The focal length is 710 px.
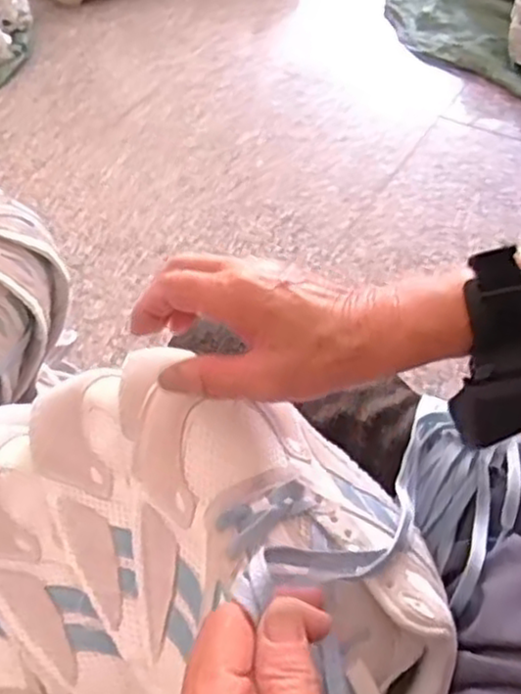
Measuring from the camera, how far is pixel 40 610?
0.42m

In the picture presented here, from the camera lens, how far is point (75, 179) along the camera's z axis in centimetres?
136.9

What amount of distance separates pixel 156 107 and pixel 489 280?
1.27m

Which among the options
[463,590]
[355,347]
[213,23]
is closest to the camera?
[355,347]

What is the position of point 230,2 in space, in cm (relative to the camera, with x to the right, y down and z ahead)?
(-7.8, -90.9, 179.7)

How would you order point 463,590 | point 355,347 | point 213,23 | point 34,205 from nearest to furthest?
point 355,347 < point 463,590 < point 34,205 < point 213,23

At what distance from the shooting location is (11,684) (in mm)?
432

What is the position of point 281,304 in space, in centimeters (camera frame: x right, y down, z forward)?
(1.1, -2.2, 34.5)

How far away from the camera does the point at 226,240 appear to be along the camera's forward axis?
1236 millimetres

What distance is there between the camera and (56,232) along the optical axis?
4.277ft

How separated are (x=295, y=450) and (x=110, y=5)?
1.65 m

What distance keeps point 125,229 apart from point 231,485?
94.2cm

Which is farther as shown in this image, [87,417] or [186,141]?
[186,141]

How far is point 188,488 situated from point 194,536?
0.03 m

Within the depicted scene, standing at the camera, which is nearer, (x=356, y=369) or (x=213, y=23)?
(x=356, y=369)

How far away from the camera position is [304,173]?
4.151 ft

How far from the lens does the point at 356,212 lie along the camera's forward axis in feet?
3.87

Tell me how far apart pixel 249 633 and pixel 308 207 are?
1.02 metres

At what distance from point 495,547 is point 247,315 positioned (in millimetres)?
198

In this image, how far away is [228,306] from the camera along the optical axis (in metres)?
0.35

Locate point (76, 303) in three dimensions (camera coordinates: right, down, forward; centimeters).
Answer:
(-29.1, -7.4, 116.3)

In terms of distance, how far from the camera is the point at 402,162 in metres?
1.25
